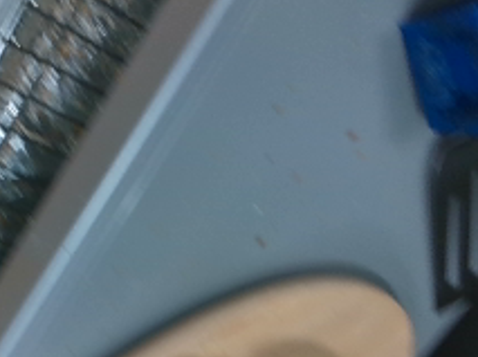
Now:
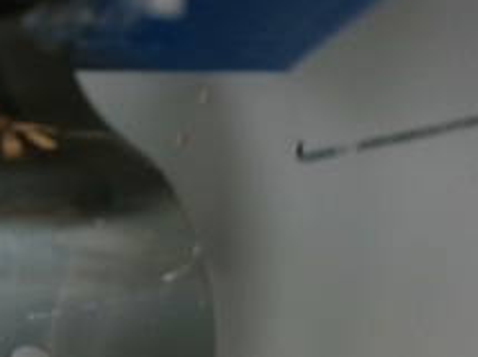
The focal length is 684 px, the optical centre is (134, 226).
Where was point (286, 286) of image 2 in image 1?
[402, 112]
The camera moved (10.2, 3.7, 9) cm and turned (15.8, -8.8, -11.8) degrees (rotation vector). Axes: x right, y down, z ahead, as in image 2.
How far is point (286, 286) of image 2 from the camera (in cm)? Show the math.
In image 1: (402, 112)
Lens distortion: small
With the camera's turn undone = (402, 112) rotated by (-15.8, 8.8, 11.8) degrees = (533, 373)
Shift in x = 533 - 286 = 247 px
Pixels from centre = 533 - 134 = 399 px
Depth = (focal length * move right - pixels from centre * move ahead) / shift = (684 * 10.2 - 399 * 9) / 247 = (6976.8 - 3591) / 247 = 3385.8 / 247 = 13.7 cm
